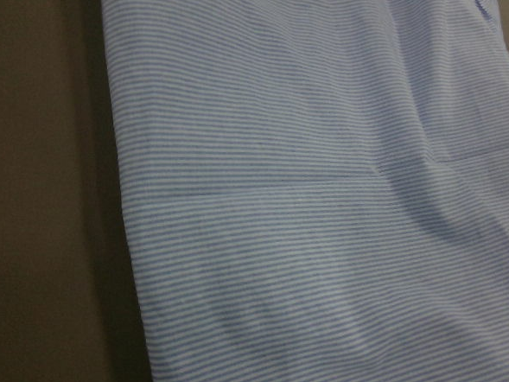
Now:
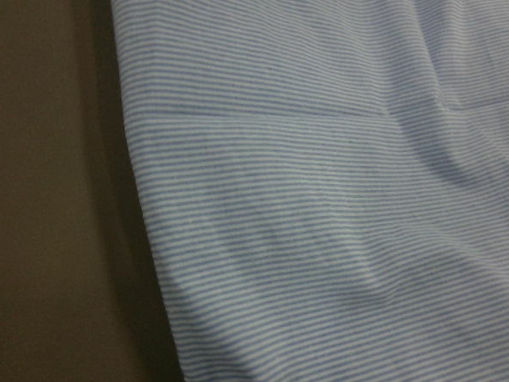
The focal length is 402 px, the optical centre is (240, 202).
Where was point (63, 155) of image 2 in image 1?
[63, 242]
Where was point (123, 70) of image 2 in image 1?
[120, 156]
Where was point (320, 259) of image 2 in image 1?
[310, 331]
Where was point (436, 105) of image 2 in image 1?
[425, 162]
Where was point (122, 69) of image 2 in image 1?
[119, 155]
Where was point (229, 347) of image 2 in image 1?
out of view
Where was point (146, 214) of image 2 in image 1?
[140, 295]
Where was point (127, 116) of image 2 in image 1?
[124, 201]
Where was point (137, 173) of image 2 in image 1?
[133, 255]
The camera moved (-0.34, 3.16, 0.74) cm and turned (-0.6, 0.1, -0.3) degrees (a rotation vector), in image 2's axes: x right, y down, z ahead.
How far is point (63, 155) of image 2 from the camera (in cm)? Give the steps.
Match in image 1: (63, 242)
Lens distortion: small
With the camera's turn undone = (63, 242) rotated by (0.6, -0.1, 0.3) degrees = (62, 237)
Disparity in y = 237 - 155 = 82 px
Pixels from centre = 237 - 202 = 35 px
Depth = (focal length × move down - pixels from centre × move ahead) / disparity = (402 × 3.16 - 35 × 0.74) / 82 = (1270.32 - 25.9) / 82 = 1244.42 / 82 = 15.2 cm
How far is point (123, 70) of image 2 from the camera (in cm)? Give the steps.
Match in image 1: (120, 156)
Lens distortion: small
With the camera's turn undone = (120, 156) rotated by (0.6, -0.1, 0.3) degrees = (119, 151)
Disparity in y = 151 - 70 = 81 px
Pixels from centre = 151 - 202 = -51 px
Depth = (focal length × move down - pixels from centre × move ahead) / disparity = (402 × 3.16 - (-51) × 0.74) / 81 = (1270.32 - (-37.74)) / 81 = 1308.06 / 81 = 16.1 cm
